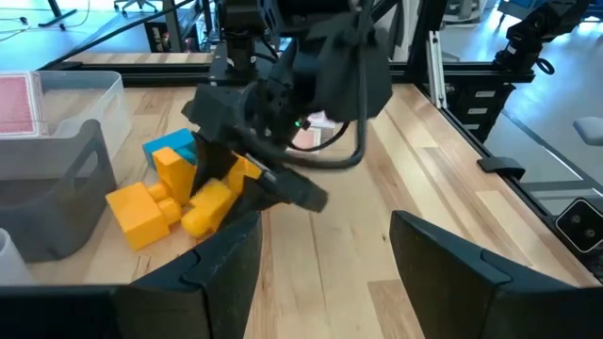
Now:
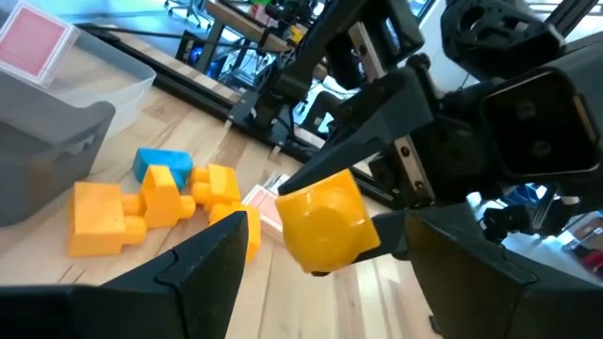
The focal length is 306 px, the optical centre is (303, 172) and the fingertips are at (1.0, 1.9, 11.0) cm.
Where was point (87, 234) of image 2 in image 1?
[134, 229]
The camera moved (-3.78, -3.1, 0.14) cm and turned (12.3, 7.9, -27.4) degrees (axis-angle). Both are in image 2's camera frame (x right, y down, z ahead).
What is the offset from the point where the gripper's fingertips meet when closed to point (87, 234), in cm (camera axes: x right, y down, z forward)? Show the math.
In image 1: (134, 229)
Lens distortion: small
With the camera's turn undone = (134, 229) rotated by (-12.3, -7.9, 27.4) degrees = (42, 198)
Disparity in x = 42 - 87 = -45 px
Pixels from centre = 42 - 303 = -261 px
Depth = (focal length * move right - pixels from centre * move ahead) / disparity = (306 * (-3.78) - (-261) * 0.14) / (-45) = (-1156.68 - (-36.54)) / (-45) = -1120.14 / (-45) = 24.9 cm
Right of the camera ≈ -17.8 cm
Down from the camera ≈ 5.2 cm
From the fingertips = (right, down, depth) - fingertips = (-17.8, 5.2, 24.9) - (1.0, 1.9, 11.0) = (-18.8, 3.3, 13.9) cm
Between the fingers? no
